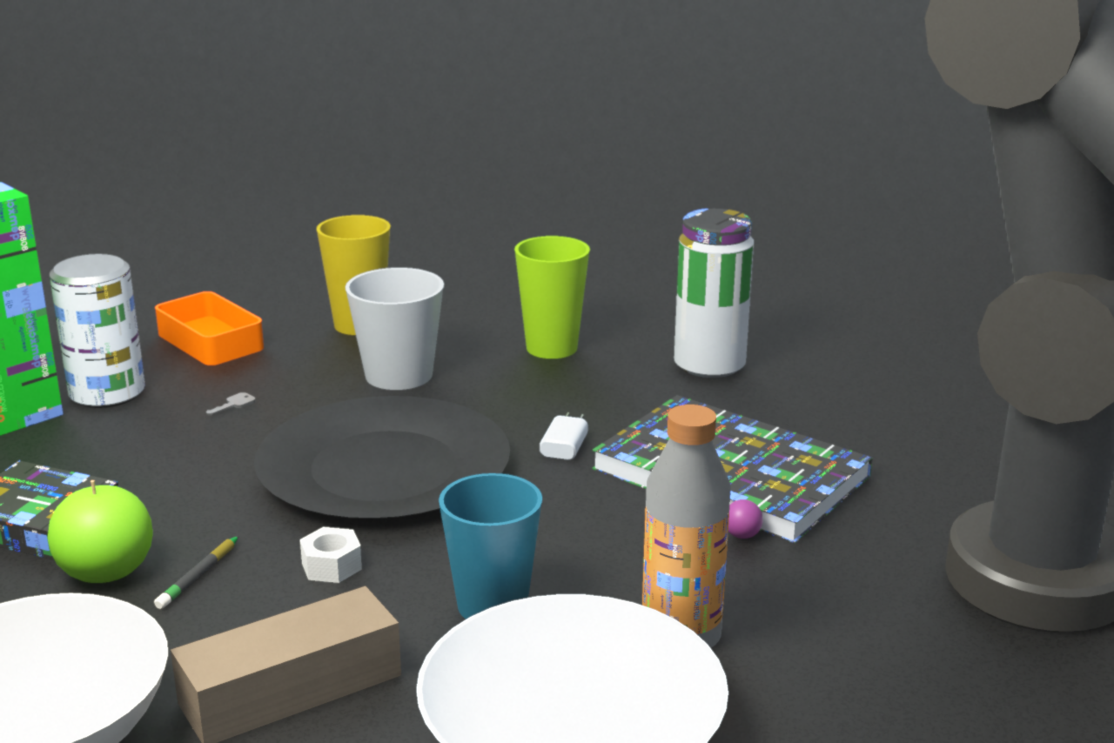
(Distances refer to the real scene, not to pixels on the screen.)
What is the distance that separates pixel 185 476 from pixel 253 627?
0.287 m

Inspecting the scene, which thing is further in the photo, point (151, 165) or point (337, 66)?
point (337, 66)

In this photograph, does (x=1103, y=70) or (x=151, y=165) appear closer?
(x=1103, y=70)

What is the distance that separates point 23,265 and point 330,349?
30.2 cm

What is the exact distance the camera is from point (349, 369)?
4.337 feet

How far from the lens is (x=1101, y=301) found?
33.62 inches

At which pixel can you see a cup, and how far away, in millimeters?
(552,293), 1309 millimeters

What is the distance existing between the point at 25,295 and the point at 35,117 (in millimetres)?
1044

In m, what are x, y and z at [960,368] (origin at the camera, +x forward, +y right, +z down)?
(1.329, 0.377, -0.003)

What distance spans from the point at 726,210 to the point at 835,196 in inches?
21.39

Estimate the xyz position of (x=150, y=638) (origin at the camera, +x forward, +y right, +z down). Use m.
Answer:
(0.869, -0.248, 0.163)

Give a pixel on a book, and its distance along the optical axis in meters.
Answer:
(752, 465), 1.122 meters

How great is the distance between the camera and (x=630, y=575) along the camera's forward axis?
3.319 ft

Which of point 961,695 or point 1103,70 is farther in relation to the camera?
point 961,695

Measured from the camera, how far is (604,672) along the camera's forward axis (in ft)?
2.955

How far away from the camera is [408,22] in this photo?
9.036 ft

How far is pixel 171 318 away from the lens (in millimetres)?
1356

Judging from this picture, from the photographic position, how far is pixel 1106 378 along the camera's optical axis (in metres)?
0.866

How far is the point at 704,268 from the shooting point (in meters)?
1.259
